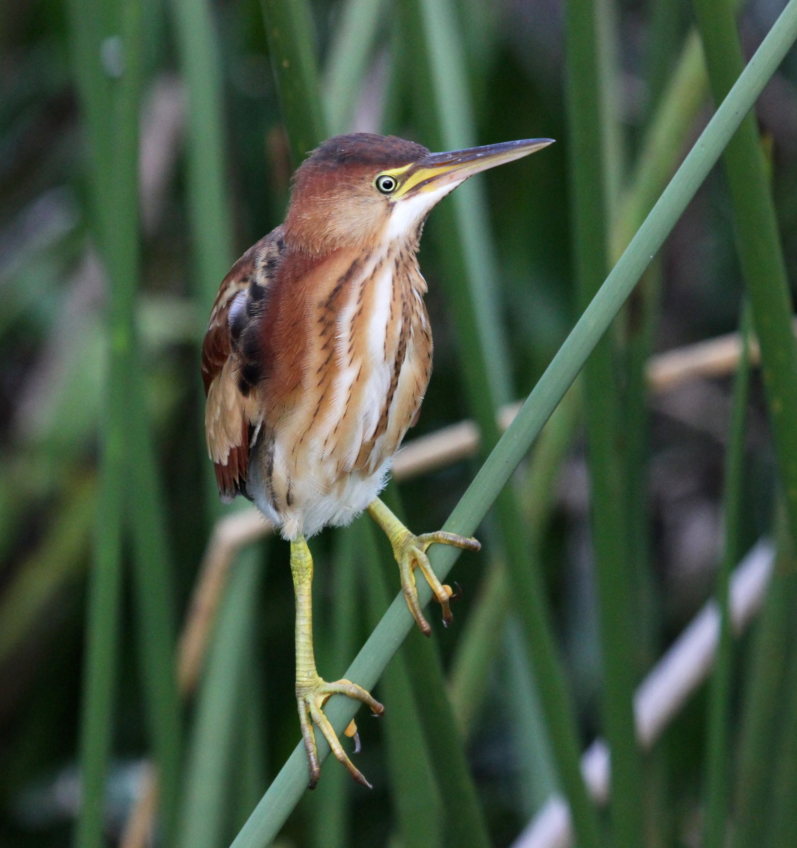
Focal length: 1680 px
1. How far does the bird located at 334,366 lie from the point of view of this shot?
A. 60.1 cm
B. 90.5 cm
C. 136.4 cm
A
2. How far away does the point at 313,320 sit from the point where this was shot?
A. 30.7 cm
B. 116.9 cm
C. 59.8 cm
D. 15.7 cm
C
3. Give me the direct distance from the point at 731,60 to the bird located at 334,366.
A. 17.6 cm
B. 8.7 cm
A
